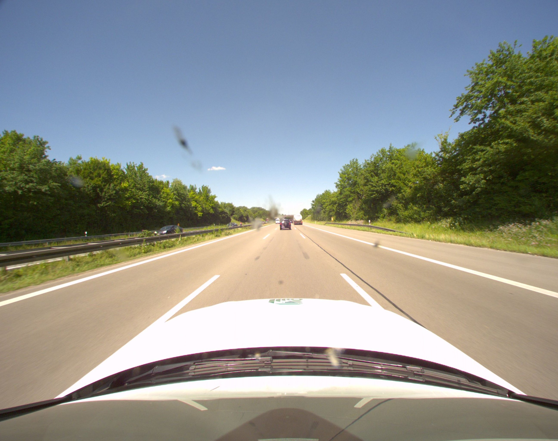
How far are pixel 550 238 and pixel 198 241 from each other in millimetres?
20126

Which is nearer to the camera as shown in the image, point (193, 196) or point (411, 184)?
point (411, 184)

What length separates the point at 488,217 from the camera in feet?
47.8

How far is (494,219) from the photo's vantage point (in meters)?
14.0

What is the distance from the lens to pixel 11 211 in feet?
74.5

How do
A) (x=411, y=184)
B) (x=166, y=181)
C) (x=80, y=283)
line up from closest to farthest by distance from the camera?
(x=80, y=283)
(x=411, y=184)
(x=166, y=181)

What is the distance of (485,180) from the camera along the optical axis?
15249mm

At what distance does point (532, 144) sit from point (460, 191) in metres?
6.03

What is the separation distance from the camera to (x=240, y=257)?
8.81m

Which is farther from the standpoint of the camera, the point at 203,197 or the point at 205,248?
the point at 203,197

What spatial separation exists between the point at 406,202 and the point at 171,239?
2496 centimetres

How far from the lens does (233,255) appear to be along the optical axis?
9394mm

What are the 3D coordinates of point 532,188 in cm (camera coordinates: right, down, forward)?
(1515, -183, 1267)

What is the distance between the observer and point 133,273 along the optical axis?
656 cm

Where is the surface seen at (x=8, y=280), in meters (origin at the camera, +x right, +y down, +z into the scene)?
(-7.36, 1.61, 5.60)

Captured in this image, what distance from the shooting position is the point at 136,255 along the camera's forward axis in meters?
9.92

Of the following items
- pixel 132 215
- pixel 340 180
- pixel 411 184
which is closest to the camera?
pixel 411 184

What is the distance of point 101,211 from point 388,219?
1796 inches

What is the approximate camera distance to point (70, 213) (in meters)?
28.3

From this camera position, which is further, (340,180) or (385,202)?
(340,180)

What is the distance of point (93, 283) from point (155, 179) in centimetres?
5605

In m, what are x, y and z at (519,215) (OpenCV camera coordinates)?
(14.27, -0.23, 12.61)

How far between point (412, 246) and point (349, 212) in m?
37.5
